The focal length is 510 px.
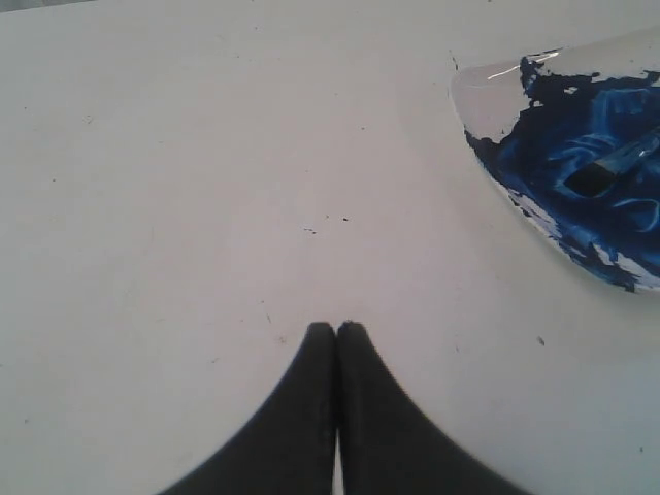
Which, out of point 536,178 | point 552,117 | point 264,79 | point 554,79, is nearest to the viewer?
point 536,178

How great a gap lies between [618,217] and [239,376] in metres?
0.230

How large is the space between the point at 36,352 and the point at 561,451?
0.269 meters

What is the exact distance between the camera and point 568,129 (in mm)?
356

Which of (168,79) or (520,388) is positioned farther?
(168,79)

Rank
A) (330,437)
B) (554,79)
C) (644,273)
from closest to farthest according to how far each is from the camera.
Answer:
(330,437), (644,273), (554,79)

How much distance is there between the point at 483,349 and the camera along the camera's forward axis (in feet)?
0.828

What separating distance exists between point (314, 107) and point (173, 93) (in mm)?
139

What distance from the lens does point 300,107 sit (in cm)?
42.8

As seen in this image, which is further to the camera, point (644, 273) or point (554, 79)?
point (554, 79)

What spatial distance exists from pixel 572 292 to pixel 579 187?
3.08 inches

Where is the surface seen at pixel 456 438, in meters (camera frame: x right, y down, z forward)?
(0.056, 0.094, 0.224)

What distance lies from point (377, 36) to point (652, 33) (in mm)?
231

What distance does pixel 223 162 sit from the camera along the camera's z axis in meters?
0.387

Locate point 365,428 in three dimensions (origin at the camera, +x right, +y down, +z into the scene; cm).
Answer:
(0.5, 3.0, 7.5)

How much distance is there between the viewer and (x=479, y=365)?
24.7 cm

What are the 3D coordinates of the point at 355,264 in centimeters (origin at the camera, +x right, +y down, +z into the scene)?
(1.6, 2.4, 30.0)

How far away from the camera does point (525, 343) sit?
25.2 cm

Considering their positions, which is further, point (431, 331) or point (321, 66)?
point (321, 66)

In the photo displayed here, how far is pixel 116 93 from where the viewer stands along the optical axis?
481mm

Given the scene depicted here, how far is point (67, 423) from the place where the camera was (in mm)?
251

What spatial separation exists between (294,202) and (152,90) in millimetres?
222

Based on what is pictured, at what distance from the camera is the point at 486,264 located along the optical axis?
0.948 feet
